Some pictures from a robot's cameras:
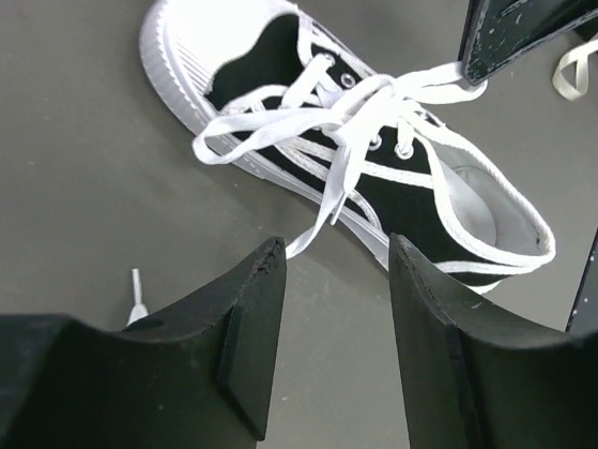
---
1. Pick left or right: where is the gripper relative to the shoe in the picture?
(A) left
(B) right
B
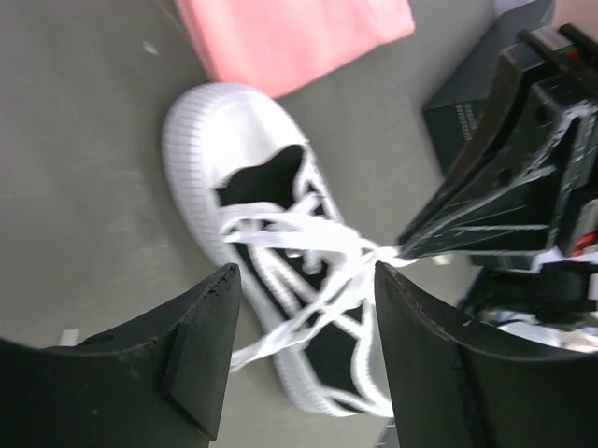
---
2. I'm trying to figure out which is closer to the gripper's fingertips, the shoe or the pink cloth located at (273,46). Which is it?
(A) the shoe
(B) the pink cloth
A
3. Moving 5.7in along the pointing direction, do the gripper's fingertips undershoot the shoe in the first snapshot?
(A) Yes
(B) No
B
